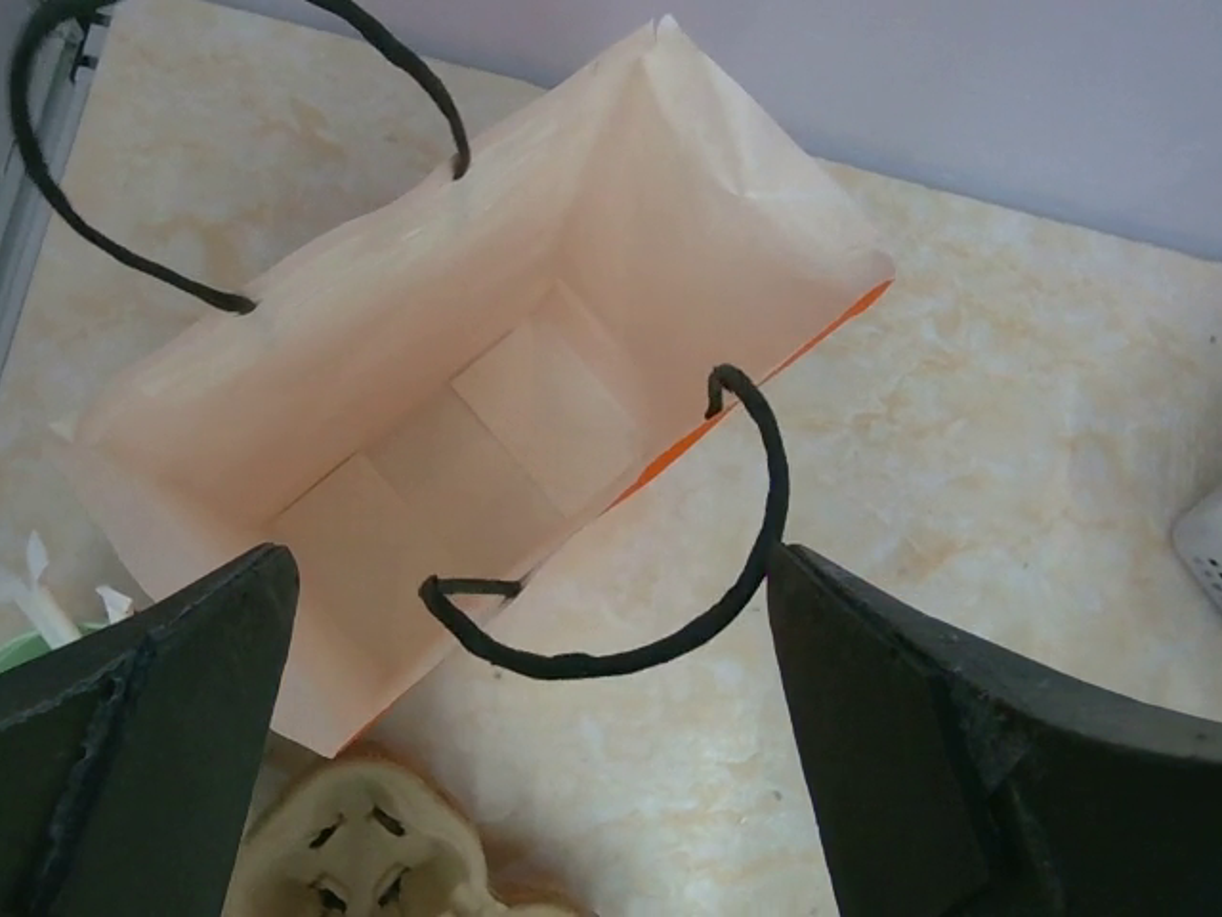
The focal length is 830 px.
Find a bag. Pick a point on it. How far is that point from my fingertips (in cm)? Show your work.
Where the fingertips would meet: pixel (529, 566), depth ≈ 14.9 cm
Bag: pixel (495, 425), depth ≈ 49.7 cm
Ahead = object depth - fingertip depth = 49.7 - 14.9 = 34.8 cm
Right of the fingertips ≈ -2.0 cm
Down from the fingertips ≈ -4.0 cm
Distance = √(ahead² + right² + down²) = √(34.8² + (-2.0)² + (-4.0)²) = 35.1 cm
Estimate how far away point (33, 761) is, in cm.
7.2
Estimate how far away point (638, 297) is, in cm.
38.8
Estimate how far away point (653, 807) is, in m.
0.476
